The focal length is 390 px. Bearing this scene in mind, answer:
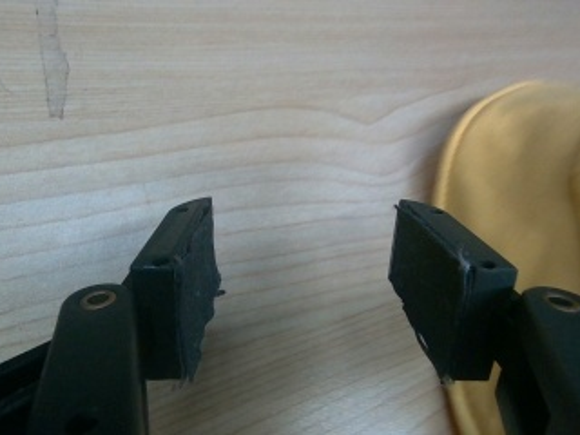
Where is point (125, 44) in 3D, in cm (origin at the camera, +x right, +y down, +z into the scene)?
(-6.7, -7.1, 15.6)

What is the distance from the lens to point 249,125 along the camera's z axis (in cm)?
15.4

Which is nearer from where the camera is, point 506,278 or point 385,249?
point 506,278

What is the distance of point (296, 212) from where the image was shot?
143 mm

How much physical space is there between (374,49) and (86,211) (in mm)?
147

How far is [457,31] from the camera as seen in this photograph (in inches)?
8.30

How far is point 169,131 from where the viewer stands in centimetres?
14.5

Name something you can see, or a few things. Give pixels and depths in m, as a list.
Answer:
- hat (555, 225): 0.125 m

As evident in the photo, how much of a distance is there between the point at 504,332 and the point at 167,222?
0.235 ft

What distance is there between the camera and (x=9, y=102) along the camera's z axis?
0.134 meters

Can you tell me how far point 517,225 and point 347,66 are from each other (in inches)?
3.88

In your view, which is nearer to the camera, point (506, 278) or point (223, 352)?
point (506, 278)

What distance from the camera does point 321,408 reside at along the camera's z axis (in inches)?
4.62

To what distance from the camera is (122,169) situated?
13.4cm

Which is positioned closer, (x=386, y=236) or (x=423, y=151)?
(x=386, y=236)

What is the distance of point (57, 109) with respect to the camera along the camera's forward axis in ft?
0.451

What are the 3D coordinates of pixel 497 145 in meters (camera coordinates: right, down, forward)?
(0.074, -0.026, 0.145)

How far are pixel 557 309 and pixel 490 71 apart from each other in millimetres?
172
